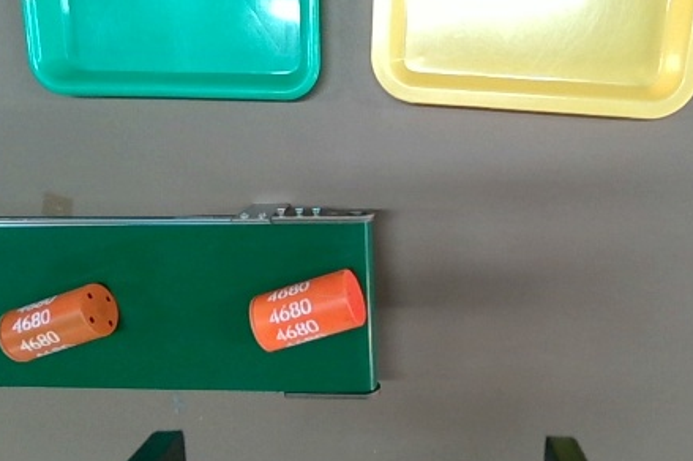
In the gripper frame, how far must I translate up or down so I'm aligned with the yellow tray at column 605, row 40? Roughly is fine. 18 cm up
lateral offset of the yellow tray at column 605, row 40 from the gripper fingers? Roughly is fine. 18 cm right
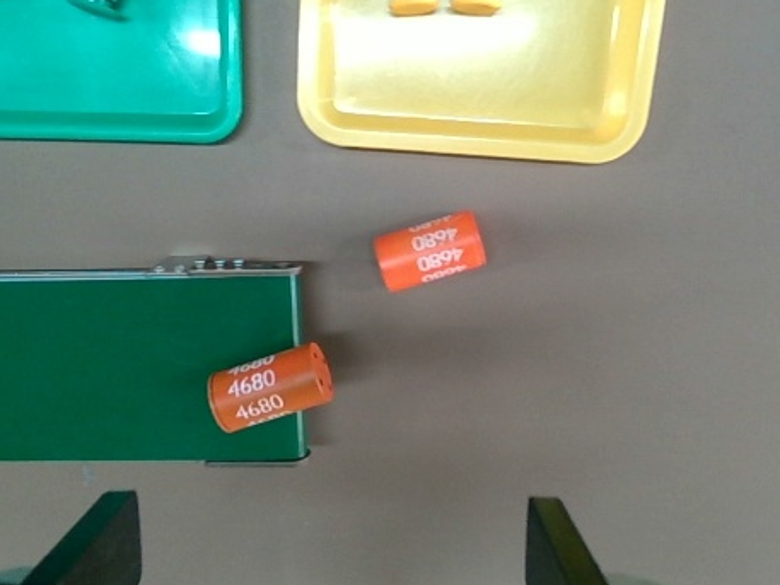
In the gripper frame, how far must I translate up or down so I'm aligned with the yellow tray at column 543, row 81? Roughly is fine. 17 cm up
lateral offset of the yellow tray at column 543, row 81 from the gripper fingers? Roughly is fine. 14 cm right
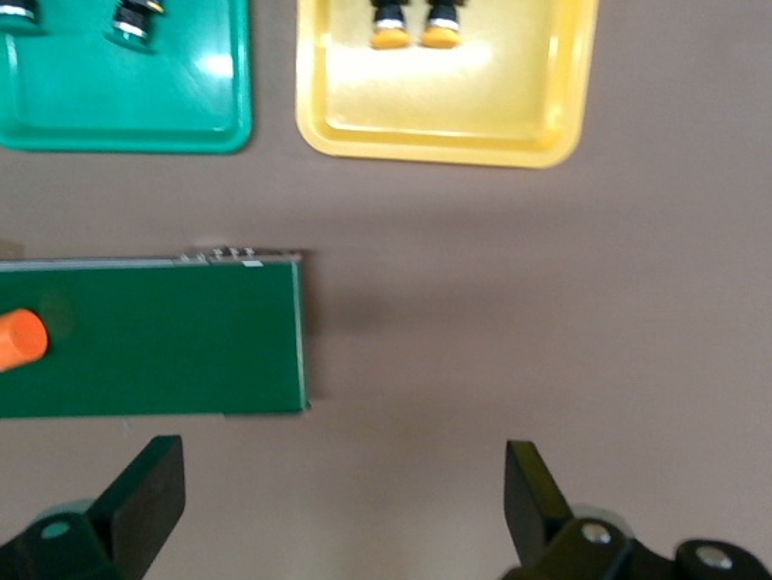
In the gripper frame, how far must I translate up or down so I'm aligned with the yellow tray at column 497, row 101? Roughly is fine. 16 cm up
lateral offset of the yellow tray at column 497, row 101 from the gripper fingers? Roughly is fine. 12 cm right
